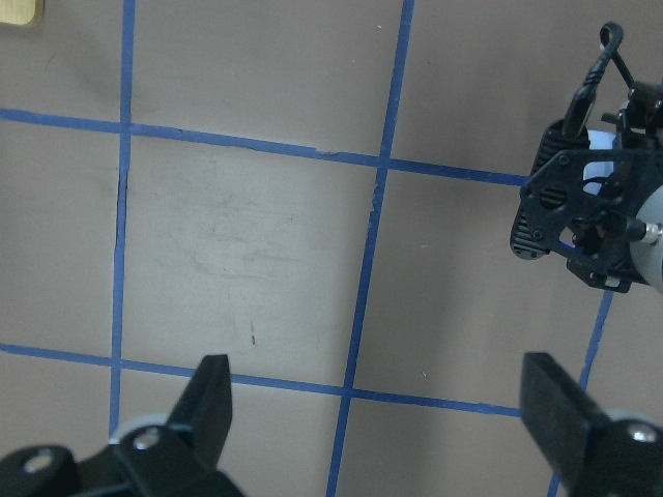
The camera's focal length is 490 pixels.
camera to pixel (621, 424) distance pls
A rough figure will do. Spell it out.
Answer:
Ten centimetres.
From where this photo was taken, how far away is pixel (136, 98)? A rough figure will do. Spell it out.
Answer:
Forty-four centimetres.
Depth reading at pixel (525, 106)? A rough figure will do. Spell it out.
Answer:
Forty-four centimetres.
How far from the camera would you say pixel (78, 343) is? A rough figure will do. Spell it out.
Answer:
Forty-nine centimetres.
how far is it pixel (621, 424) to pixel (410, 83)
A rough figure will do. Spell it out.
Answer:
Thirty-eight centimetres.
